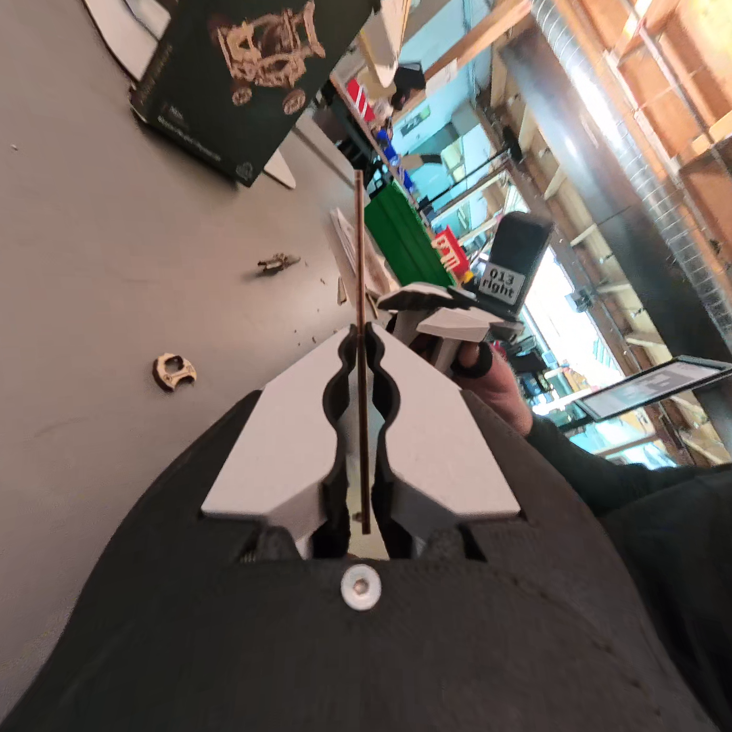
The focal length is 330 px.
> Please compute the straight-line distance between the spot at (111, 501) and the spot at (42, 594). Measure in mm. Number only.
26
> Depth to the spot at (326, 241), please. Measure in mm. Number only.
430
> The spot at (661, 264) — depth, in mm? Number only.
3651
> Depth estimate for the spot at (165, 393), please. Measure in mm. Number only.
139
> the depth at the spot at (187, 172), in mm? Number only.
230
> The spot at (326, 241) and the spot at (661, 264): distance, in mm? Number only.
4747
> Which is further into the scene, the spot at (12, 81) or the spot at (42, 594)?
spot at (12, 81)
